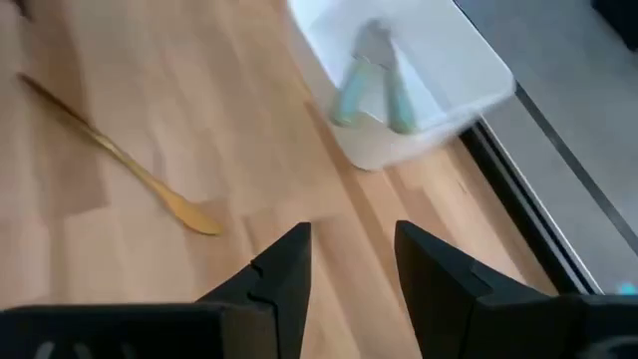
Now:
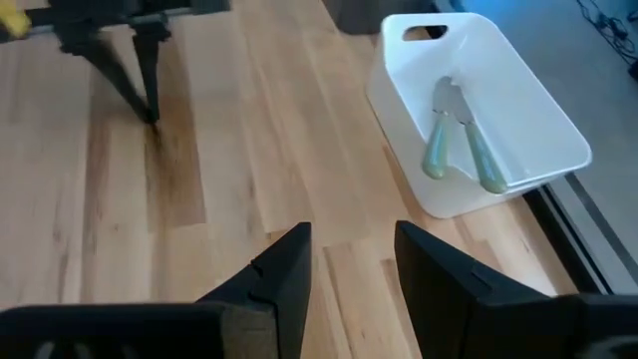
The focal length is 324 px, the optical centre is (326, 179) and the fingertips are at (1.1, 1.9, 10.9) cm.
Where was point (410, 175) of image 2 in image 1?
[333, 130]
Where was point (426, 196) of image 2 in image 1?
[353, 151]
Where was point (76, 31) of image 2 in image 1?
out of view
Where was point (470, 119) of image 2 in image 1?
[391, 61]
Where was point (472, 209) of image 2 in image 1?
[404, 159]
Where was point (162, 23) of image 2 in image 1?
out of view
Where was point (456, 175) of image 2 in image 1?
[366, 122]
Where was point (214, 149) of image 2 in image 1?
[113, 119]
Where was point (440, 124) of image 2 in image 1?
[357, 71]
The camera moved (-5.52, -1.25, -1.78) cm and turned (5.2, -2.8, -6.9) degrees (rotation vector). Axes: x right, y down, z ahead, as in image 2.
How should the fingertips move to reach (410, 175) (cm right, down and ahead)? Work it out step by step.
In image 1: (333, 130)
Lens distortion: small
Without the rotation = (333, 130) rotated by (-5.2, 2.8, 6.9) degrees = (353, 162)
Disparity in x = 353 - 410 = -57 px
Pixels from centre = 353 - 326 = 27 px
Depth = (focal length · move right - pixels from centre · move ahead) / disparity = (324 · (-5.52) - 27 · (-1.78)) / (-57) = (-1788.48 - (-48.06)) / (-57) = -1740.42 / (-57) = 30.5 cm
Right of the camera = (x - centre x) · depth / focal length = (410 - 326) · 30.5 / 324 = 7.9 cm
Down from the camera = (y - centre y) · depth / focal length = (175 - 179) · 30.5 / 324 = -0.4 cm
From the fingertips = (right, down, depth) - fingertips = (7.9, -0.4, 30.5) - (1.1, 1.9, 10.9) = (6.8, -2.3, 19.6) cm
Between the fingers? no
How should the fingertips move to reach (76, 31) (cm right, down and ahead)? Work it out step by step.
In image 1: out of view, so can't triangulate
Depth ≈ 23.6 cm
Right of the camera ≈ -18.5 cm
Down from the camera ≈ -11.0 cm
From the fingertips = (right, down, depth) - fingertips = (-18.5, -11.0, 23.6) - (1.1, 1.9, 10.9) = (-19.6, -12.9, 12.7) cm
Between the fingers? no
